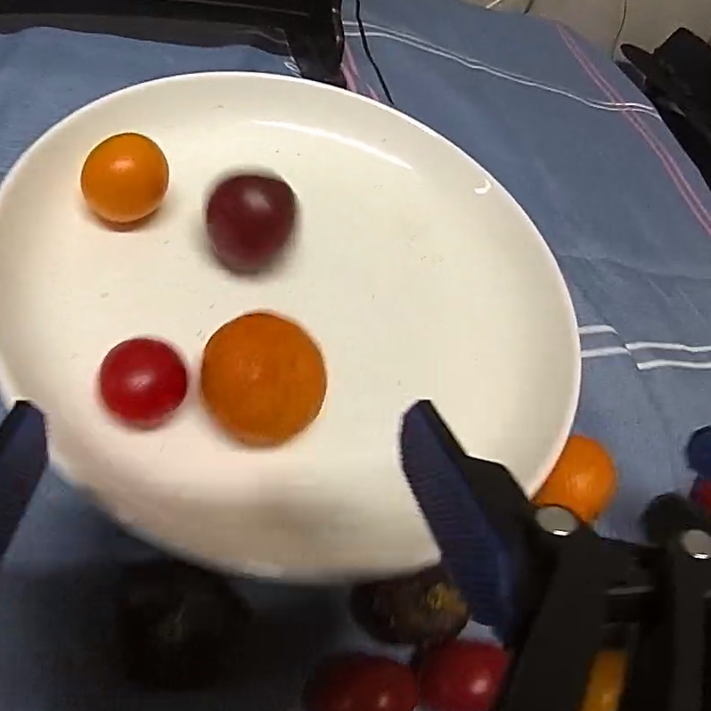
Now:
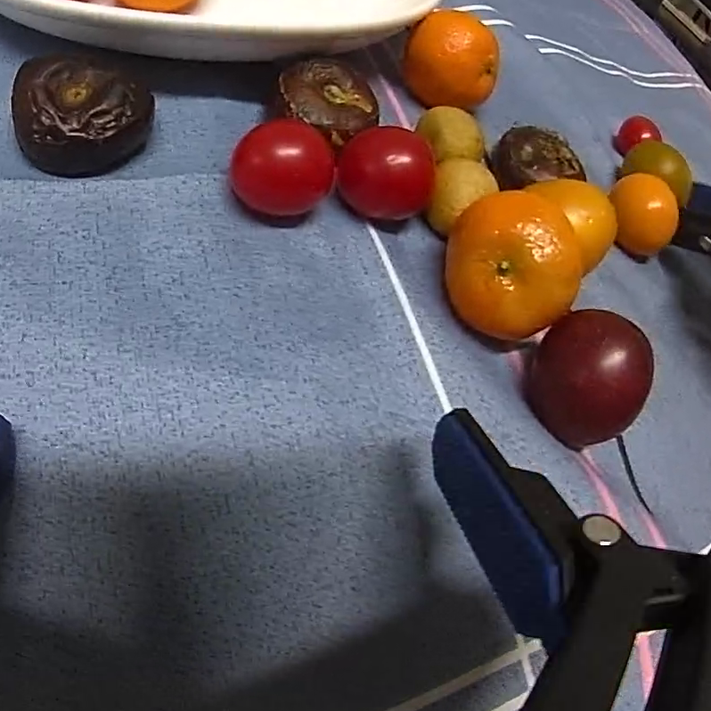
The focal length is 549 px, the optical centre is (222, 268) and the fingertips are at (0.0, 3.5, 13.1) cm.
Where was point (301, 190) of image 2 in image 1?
out of view
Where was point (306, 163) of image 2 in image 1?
[393, 709]
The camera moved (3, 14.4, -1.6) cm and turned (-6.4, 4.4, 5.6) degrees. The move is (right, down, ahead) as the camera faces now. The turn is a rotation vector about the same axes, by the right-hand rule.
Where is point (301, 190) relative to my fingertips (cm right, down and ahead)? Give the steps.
In image 1: out of view, so can't triangulate
Depth ≈ 15.3 cm
Right of the camera = (x − centre x) × depth ÷ focal length = (301 − 222) × 15.3 ÷ 549 = 2.2 cm
Down from the camera = (y − centre y) × depth ÷ focal length = (190 − 268) × 15.3 ÷ 549 = -2.2 cm
From the fingertips = (right, down, depth) − fingertips = (2.2, -2.2, 15.3) − (0.0, 3.5, 13.1) = (2.2, -5.7, 2.2) cm
Would the fingertips close on that exact spot? no
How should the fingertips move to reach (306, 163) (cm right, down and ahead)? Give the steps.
In image 1: (393, 709)
Lens distortion: too large to triangulate
Depth ≈ 15.2 cm
Right of the camera = (x − centre x) × depth ÷ focal length = (306 − 222) × 15.2 ÷ 549 = 2.3 cm
Down from the camera = (y − centre y) × depth ÷ focal length = (163 − 268) × 15.2 ÷ 549 = -2.9 cm
From the fingertips = (right, down, depth) − fingertips = (2.3, -2.9, 15.2) − (0.0, 3.5, 13.1) = (2.3, -6.4, 2.1) cm
Would the fingertips close on that exact spot? no
